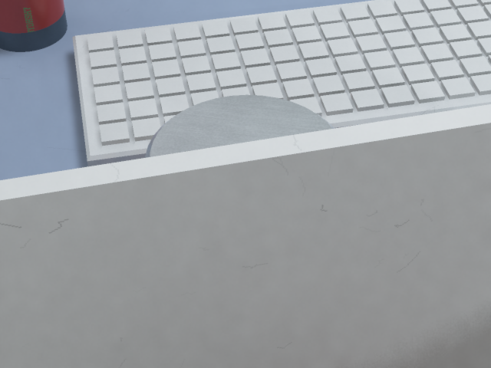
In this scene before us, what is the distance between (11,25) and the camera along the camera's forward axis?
66.5 centimetres

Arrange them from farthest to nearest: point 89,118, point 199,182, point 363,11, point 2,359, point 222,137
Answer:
point 363,11 → point 89,118 → point 222,137 → point 2,359 → point 199,182

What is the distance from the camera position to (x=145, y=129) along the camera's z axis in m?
0.59

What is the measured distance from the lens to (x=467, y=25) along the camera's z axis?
66.5 centimetres

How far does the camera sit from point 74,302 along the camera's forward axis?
270 mm

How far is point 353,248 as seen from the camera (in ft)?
0.92

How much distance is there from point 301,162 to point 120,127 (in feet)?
1.14

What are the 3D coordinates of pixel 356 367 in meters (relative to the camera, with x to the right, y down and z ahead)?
(0.035, 0.058, 0.317)

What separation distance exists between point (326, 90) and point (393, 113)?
4.4 centimetres

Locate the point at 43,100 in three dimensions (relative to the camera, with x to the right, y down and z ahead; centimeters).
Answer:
(-12.8, -5.3, 63.8)

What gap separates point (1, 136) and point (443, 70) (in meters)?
0.27

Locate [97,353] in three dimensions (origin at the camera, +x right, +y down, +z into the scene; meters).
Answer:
(-0.042, 0.048, 0.285)

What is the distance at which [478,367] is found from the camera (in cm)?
33.2

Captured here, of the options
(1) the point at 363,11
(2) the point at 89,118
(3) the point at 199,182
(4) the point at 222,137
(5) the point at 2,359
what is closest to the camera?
(3) the point at 199,182

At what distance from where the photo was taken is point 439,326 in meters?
0.31

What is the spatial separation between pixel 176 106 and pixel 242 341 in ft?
1.06

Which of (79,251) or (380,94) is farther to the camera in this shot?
(380,94)

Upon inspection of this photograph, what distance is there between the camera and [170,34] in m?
0.66

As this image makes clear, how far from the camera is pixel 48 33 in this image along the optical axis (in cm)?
67.7

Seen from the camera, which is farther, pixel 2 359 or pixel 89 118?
pixel 89 118

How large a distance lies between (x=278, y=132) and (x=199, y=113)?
1.27 inches

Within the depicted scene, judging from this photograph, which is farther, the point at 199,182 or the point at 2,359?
the point at 2,359

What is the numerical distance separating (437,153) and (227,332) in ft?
0.26
